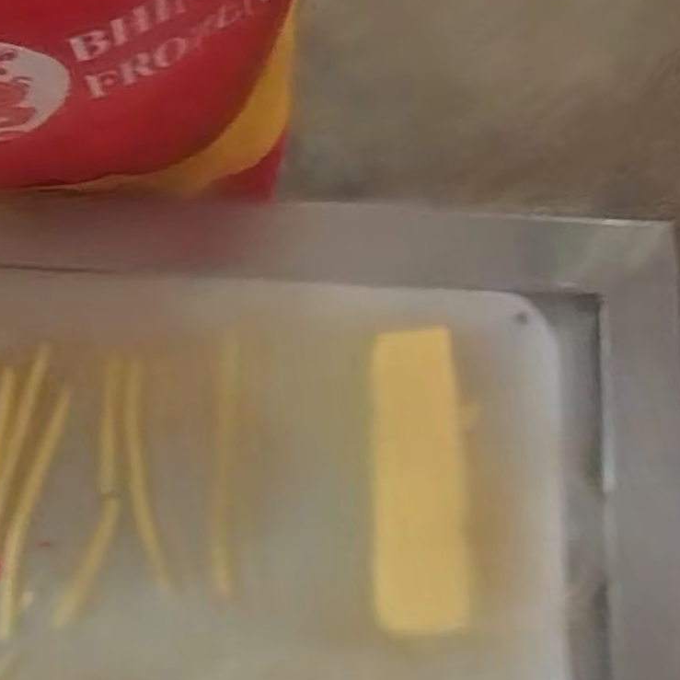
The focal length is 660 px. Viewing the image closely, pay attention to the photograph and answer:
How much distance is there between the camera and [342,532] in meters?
0.38

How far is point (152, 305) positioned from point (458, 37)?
1255mm

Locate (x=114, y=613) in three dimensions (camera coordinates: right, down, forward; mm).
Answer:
(-127, 153, 365)

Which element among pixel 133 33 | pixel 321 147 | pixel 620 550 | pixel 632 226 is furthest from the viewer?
pixel 321 147

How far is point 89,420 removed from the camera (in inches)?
14.75

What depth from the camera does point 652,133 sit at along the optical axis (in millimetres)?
1352

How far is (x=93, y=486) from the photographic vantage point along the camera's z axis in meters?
0.37

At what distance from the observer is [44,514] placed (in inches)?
14.39

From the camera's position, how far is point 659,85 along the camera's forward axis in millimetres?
1374

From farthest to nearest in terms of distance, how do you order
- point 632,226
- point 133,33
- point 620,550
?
point 632,226 > point 620,550 > point 133,33

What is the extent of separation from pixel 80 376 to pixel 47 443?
0.140ft

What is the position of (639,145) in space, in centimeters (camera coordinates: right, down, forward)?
(57.7, -38.3, 135.0)

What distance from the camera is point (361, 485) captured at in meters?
0.39

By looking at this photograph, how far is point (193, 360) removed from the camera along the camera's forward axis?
0.39 metres

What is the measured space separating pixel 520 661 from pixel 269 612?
141 mm

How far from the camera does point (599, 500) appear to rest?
16.59 inches

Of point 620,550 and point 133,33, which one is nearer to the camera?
point 133,33

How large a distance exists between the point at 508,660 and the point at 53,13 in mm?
385

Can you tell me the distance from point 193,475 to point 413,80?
119.7cm

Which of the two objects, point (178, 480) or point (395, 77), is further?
point (395, 77)

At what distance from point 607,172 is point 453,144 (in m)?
0.30

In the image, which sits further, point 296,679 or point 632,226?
point 632,226

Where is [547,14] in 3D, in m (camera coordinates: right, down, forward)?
(0.433, -0.692, 1.423)
